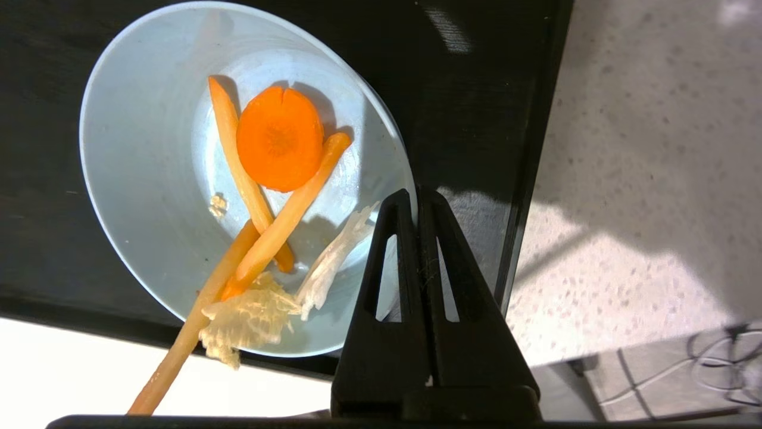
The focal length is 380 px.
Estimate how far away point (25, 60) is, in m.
0.18
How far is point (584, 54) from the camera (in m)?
0.14
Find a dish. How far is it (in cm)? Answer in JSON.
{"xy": [149, 179], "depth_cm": 15.9}
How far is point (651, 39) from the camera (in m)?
0.14
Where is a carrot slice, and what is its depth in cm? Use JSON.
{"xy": [279, 138], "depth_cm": 14.7}
